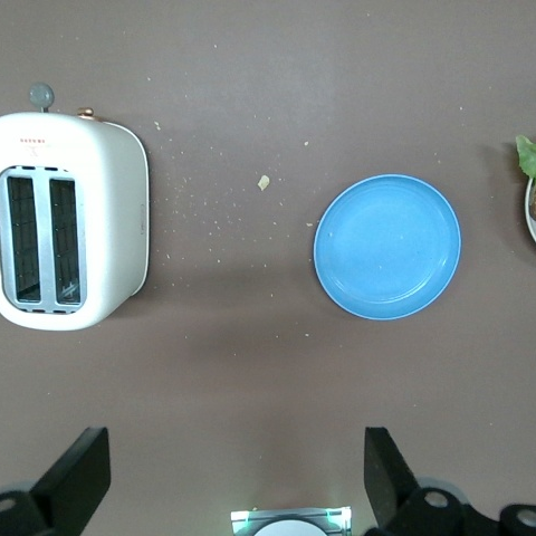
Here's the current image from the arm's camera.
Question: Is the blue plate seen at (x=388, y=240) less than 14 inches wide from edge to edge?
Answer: Yep.

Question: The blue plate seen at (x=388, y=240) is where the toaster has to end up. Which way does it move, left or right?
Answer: Right.

